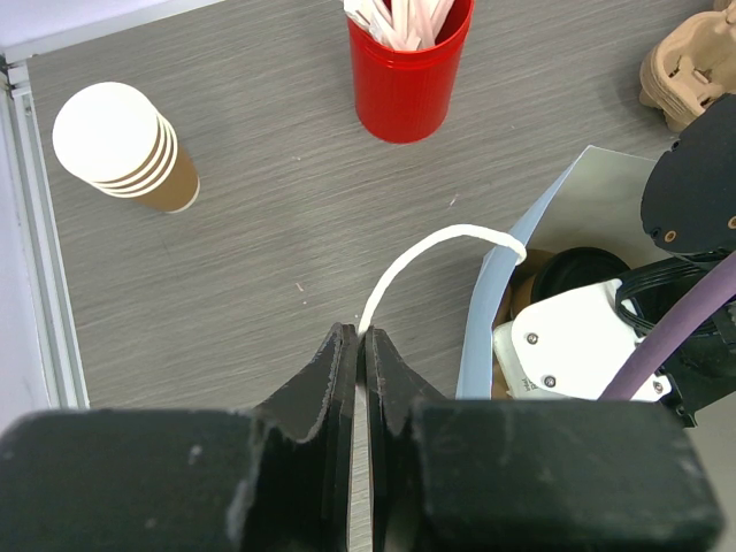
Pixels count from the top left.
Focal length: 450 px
Q1. Pixel 196,237 is how far from the camera? Tell me briefly.
A1. Pixel 196,237 sits 0.491 m from the camera.

Q2. Pixel 54,31 is less than 0.8 m from camera, true? (Y/N)
A2. Y

Q3. How far is pixel 161,122 from where the picture was taken? Tell me briefly.
A3. The photo places pixel 161,122 at a depth of 0.390 m.

Q4. how far away is pixel 416,150 from the camera in this shot
Answer in a sentence.
A4. In this image, the depth of pixel 416,150 is roughly 0.501 m.

Q5. How far do you reckon pixel 401,81 is from pixel 375,106? Tell me briefly.
A5. Straight-line distance, pixel 401,81 to pixel 375,106: 0.061 m.

Q6. Is pixel 217,189 nearer the camera than pixel 401,81 is? (Y/N)
A6. N

Q7. How far does the camera sit from pixel 375,106? Answer in a sentence.
A7. The distance from the camera to pixel 375,106 comes out to 0.448 m.

